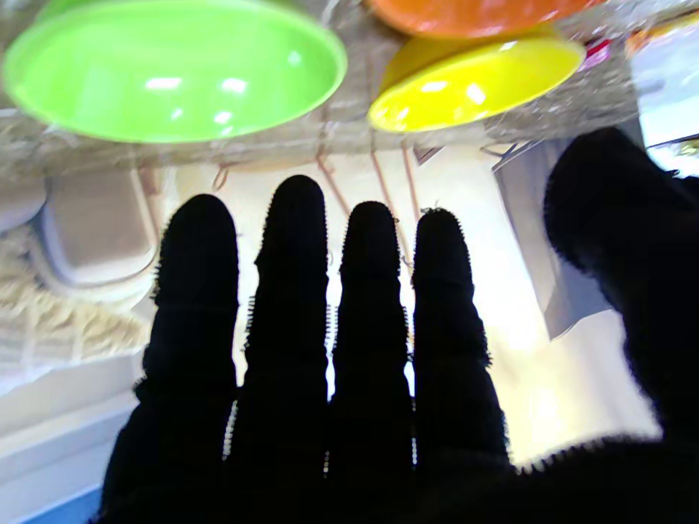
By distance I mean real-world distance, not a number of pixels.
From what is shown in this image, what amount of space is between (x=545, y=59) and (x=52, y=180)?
0.474 m

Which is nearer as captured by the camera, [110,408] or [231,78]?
[231,78]

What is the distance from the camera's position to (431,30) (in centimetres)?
17.2

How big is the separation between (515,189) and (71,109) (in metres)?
0.863

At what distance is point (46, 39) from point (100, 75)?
0.142 feet

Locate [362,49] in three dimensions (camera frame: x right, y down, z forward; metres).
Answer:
(0.009, -0.148, 0.274)

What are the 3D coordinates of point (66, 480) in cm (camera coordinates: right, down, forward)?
(-26.9, 20.8, 37.5)

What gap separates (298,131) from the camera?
437 millimetres

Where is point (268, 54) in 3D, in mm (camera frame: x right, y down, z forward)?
(-43, -110, 209)

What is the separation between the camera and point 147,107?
0.216 meters

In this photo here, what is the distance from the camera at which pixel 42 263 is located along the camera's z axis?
41.8 centimetres

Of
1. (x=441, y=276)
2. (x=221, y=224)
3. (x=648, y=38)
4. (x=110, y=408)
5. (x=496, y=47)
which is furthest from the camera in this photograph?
(x=110, y=408)

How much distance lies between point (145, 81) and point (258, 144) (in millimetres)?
274

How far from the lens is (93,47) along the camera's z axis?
164 millimetres

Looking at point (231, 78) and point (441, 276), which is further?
point (231, 78)

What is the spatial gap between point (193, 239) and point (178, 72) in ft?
0.533

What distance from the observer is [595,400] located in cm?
84.0

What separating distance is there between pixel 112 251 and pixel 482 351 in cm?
44.5

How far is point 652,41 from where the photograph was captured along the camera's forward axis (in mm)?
351

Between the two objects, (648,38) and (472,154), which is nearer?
(648,38)

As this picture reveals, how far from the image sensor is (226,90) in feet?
0.757

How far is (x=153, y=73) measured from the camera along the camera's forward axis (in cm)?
20.1

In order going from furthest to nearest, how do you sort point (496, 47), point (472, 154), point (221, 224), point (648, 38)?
point (472, 154) → point (648, 38) → point (496, 47) → point (221, 224)
